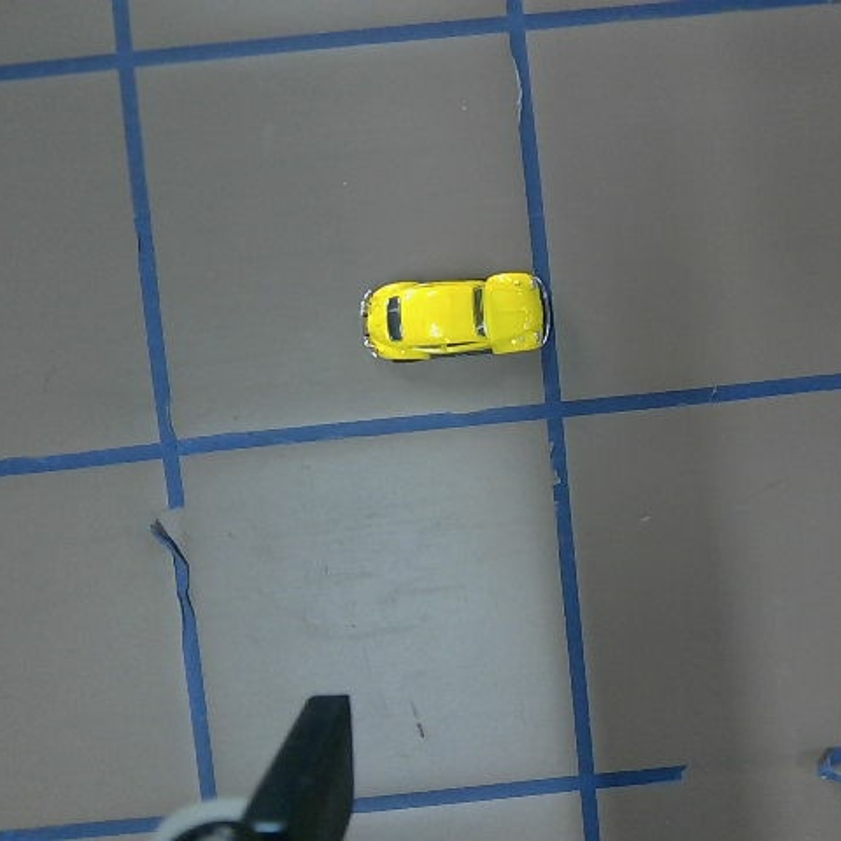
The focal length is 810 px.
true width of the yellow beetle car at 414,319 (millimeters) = 42
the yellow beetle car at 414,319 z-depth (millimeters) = 462
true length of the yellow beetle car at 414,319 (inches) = 4.3
